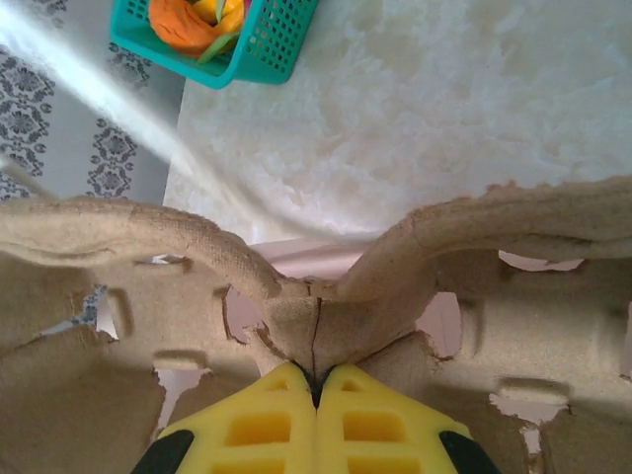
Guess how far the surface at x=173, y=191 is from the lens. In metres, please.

About 0.654 metres from the camera.

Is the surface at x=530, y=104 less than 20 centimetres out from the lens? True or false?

false

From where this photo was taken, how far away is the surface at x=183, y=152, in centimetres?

About 64.3 centimetres.

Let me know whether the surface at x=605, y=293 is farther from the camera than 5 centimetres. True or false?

true

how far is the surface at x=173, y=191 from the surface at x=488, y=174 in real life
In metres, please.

Approximately 0.504 metres.

